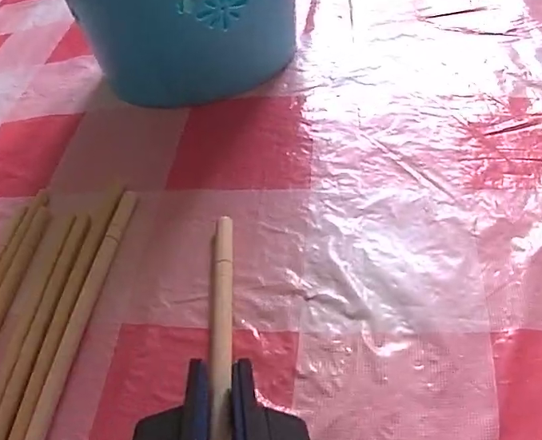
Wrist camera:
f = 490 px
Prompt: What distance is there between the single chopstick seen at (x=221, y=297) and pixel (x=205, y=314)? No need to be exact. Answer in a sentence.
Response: It's about 7 mm.

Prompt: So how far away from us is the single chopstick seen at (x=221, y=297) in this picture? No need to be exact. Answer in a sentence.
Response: It's roughly 144 mm from the lens.

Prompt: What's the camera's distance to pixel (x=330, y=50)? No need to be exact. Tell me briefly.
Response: Roughly 233 mm from the viewpoint.

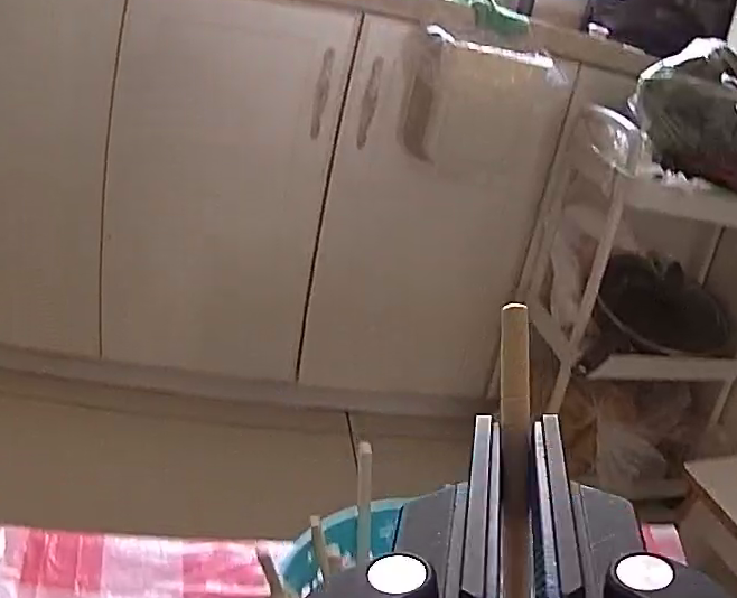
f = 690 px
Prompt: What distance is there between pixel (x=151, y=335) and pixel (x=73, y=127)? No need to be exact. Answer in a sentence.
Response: It's about 388 mm.

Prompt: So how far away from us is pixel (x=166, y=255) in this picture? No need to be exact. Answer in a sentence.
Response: It's roughly 1131 mm from the lens.

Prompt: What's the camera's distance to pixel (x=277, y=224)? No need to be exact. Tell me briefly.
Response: Roughly 1126 mm from the viewpoint.

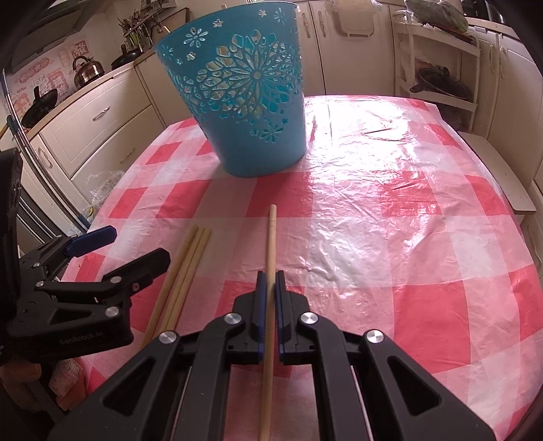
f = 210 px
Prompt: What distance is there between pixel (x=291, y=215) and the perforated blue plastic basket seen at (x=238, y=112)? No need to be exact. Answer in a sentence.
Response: It's about 93 mm.

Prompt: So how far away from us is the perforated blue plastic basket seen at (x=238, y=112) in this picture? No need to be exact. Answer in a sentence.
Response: It's roughly 146 mm from the lens.

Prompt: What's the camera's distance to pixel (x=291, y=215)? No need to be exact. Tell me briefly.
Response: Roughly 164 mm from the viewpoint.

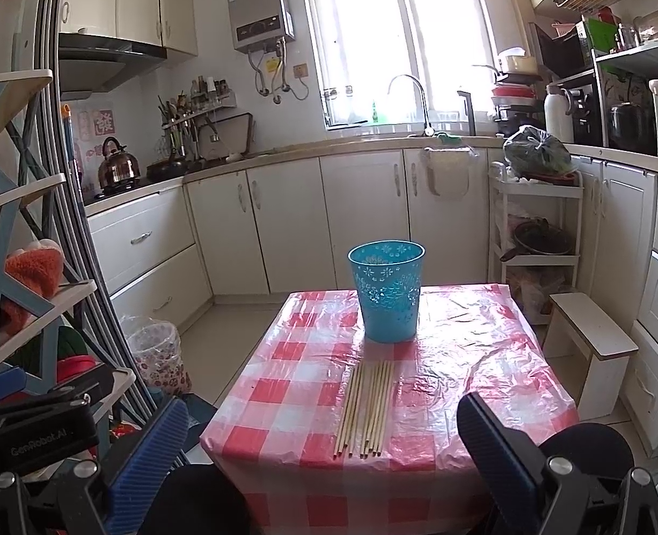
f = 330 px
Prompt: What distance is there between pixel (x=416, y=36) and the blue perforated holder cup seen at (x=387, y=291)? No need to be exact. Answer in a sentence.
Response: It's about 1873 mm.

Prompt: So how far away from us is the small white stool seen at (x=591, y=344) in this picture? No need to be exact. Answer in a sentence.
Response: It's roughly 690 mm from the lens.

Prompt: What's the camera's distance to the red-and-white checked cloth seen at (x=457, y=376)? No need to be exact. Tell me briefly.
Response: Roughly 464 mm from the viewpoint.

